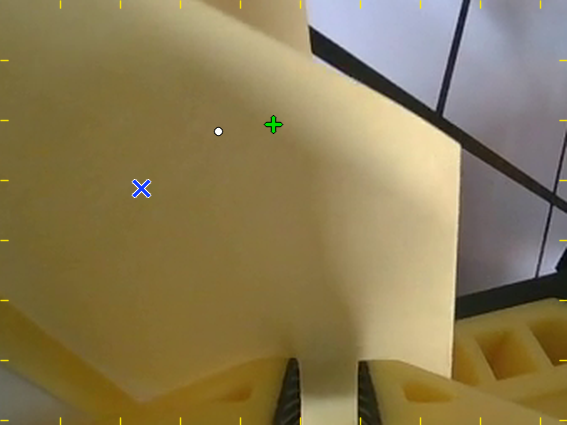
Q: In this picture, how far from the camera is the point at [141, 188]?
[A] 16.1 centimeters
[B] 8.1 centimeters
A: B
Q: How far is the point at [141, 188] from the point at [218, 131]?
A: 1.2 centimeters
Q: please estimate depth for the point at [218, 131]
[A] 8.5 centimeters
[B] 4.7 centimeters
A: A
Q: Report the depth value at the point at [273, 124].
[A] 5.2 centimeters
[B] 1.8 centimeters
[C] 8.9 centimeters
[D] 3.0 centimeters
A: C
